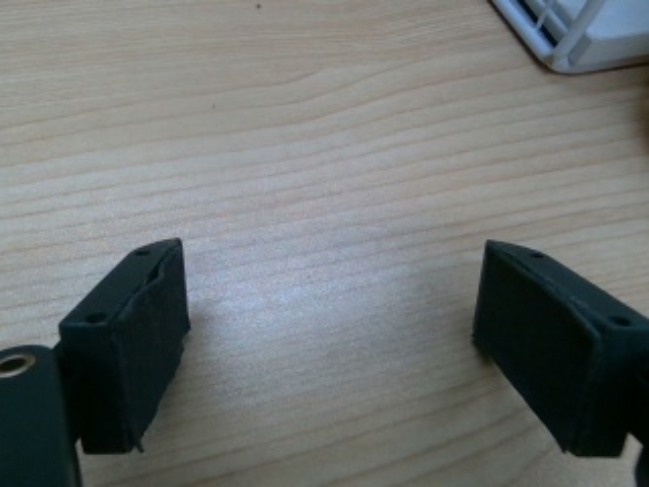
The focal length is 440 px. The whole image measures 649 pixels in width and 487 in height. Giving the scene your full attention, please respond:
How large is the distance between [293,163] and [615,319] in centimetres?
8.8

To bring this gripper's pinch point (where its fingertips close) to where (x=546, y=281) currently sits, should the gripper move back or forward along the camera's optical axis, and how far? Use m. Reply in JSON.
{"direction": "back", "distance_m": 0.038}

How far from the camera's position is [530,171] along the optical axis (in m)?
0.13

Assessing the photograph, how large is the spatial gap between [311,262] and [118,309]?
0.192 feet

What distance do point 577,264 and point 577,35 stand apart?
7.4cm

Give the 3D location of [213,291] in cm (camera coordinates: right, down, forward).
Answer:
(-2.8, 1.2, 10.8)

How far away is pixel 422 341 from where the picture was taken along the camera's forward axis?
106mm

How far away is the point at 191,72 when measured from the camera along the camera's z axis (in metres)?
0.15

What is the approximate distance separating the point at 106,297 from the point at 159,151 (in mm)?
75

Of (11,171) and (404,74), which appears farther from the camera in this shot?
(404,74)

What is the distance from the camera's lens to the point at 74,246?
0.364 ft

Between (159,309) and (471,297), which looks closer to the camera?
(159,309)

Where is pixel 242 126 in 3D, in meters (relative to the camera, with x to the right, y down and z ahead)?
(-0.026, -0.036, 0.135)

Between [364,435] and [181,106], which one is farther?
[181,106]

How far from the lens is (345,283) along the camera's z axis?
11.2 centimetres

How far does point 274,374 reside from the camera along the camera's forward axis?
99mm

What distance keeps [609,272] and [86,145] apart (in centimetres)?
15.0

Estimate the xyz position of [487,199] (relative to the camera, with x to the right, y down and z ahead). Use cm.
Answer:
(4.5, -1.2, 12.8)

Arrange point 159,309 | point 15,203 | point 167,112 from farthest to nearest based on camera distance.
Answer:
point 167,112 > point 15,203 > point 159,309

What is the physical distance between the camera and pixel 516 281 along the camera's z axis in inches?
3.23

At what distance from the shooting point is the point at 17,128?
0.13 m

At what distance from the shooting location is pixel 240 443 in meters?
0.09

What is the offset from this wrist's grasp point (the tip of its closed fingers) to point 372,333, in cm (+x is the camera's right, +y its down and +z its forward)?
(1.1, 1.4, -0.8)

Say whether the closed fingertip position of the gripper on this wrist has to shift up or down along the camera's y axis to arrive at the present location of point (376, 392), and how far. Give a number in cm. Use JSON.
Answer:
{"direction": "down", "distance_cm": 2.6}

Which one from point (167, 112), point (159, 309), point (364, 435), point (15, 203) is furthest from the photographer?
point (167, 112)

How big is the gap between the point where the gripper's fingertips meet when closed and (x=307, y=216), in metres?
0.02

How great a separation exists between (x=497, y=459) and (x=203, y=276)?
0.08 m
